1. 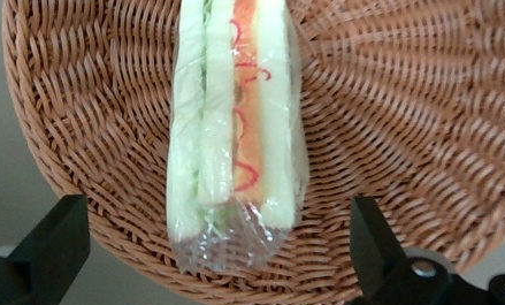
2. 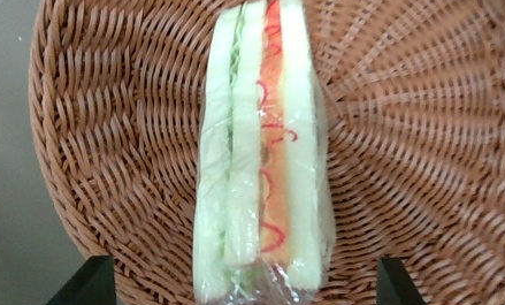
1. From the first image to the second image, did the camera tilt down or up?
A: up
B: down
A
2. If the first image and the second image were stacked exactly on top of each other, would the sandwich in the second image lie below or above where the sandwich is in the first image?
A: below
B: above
A
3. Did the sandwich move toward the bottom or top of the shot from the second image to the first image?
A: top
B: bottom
A
